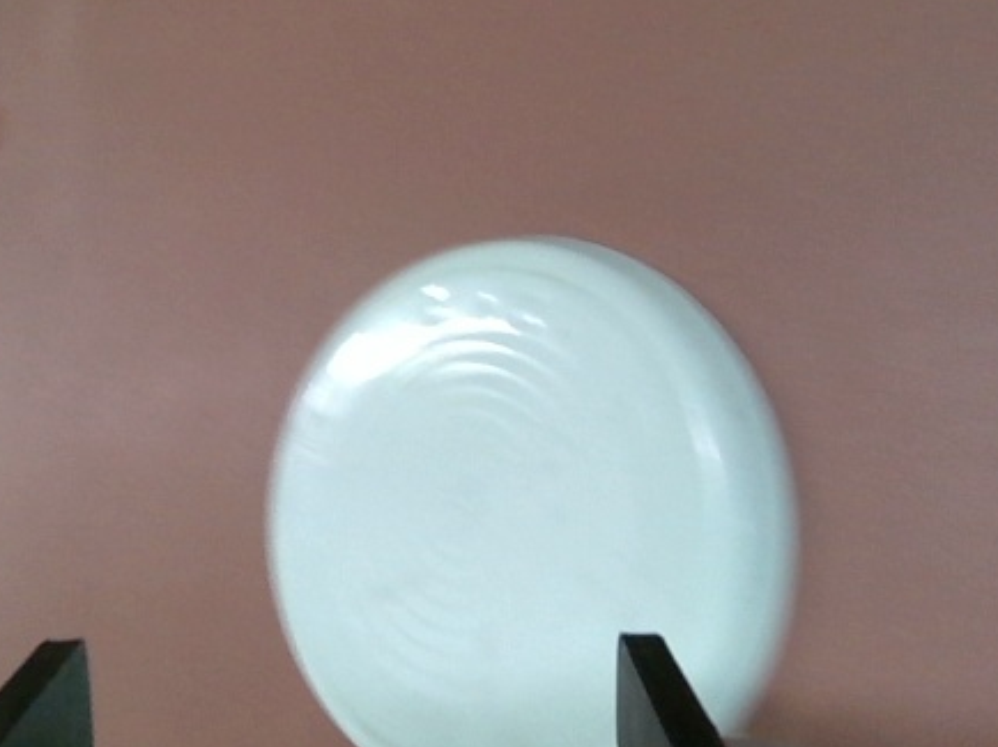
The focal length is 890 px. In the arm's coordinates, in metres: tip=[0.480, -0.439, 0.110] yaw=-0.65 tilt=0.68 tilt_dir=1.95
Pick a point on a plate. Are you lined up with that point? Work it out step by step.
Plate: at (532, 467)
Going straight down, the gripper lands at: (594, 608)
Gap right in the image ≈ -0.018 m
Gap up in the image ≈ 0.040 m
Image right, in the arm's axes = (cos(yaw), sin(yaw)) = (cos(-0.65), sin(-0.65)) = (0.796, -0.605)
Image up, in the arm's axes = (-sin(yaw), cos(yaw)) = (0.605, 0.796)
Move = gap right · image right + gap up · image up = -0.018 · (0.796, -0.605) + 0.040 · (0.605, 0.796) = (0.010, 0.043) m
Goal = tip + move = (0.480, -0.439) + (0.010, 0.043) = (0.490, -0.396) m
Length of the move = √(0.010² + 0.043²) = 0.044 m
Lined up (within 0.02 m)? 0.044 ≥ 0.02, so no
